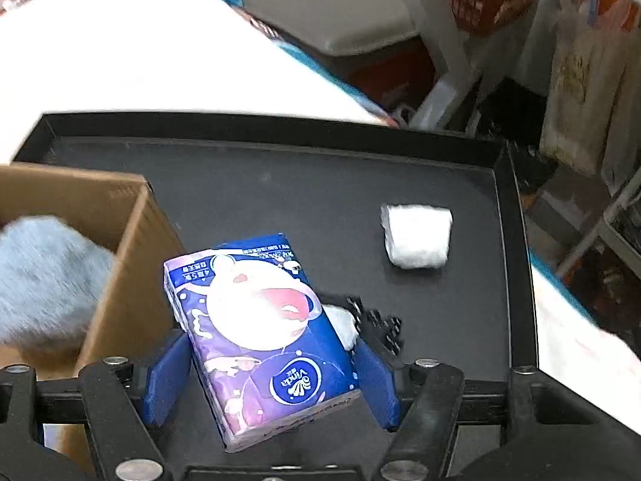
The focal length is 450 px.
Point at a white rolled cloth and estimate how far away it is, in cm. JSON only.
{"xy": [416, 236], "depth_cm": 27.3}
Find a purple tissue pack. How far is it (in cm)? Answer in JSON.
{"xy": [262, 324], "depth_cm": 13.1}
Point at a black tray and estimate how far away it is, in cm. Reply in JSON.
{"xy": [262, 127], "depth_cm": 34.4}
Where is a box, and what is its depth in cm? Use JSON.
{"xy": [122, 293], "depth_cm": 20.1}
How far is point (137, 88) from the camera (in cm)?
42.4
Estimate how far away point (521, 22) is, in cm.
60.4
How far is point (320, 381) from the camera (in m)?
0.124
